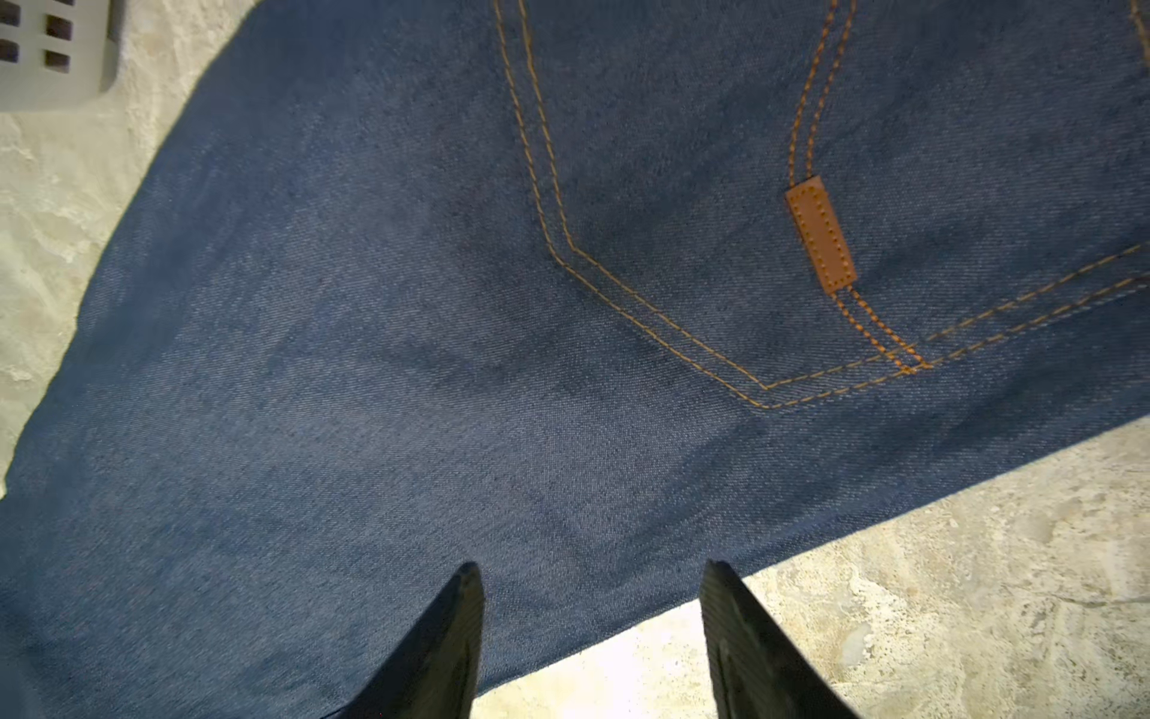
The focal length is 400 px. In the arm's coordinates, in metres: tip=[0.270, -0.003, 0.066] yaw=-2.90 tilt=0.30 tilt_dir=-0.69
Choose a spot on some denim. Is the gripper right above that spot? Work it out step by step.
Denim: at (349, 400)
Spot straight below the gripper: (613, 462)
Offset right in the picture ≈ -0.110 m
Offset up in the picture ≈ 0.017 m
Picture right, in the arm's axes = (cos(yaw), sin(yaw)) = (cos(-2.90), sin(-2.90)) = (-0.971, -0.239)
Picture up, in the arm's axes = (-sin(yaw), cos(yaw)) = (0.239, -0.971)
Move = offset right * picture right + offset up * picture up = -0.110 * (-0.971, -0.239) + 0.017 * (0.239, -0.971) = (0.111, 0.010) m
Goal = tip + move = (0.270, -0.003) + (0.111, 0.010) = (0.381, 0.007) m
Length of the move = sqrt(0.111^2 + 0.010^2) = 0.111 m
Lined up (within 0.02 m)? 0.111 >= 0.02, so no
